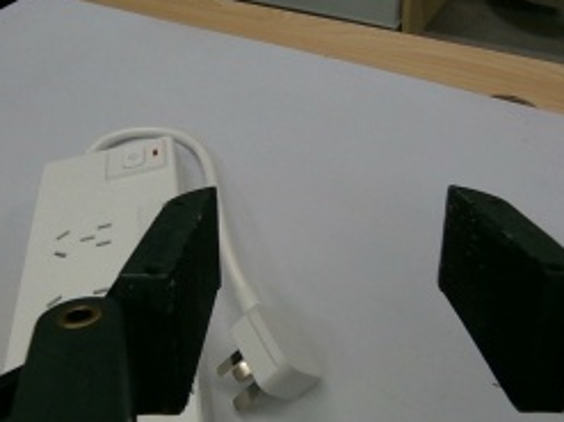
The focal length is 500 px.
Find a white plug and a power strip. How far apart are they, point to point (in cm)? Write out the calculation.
White plug: pixel (270, 361), depth ≈ 19.8 cm
Power strip: pixel (106, 190), depth ≈ 29.3 cm
Offset across the image ≈ 12.2 cm
Depth offset = 29.3 − 19.8 = 9.5 cm
Straight-line distance = √(offset across the image² + depth offset²) = √(12.2² + 9.5²) = 15.5 cm
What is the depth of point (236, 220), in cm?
29.9
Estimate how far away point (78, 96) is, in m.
0.418
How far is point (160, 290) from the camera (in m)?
0.072
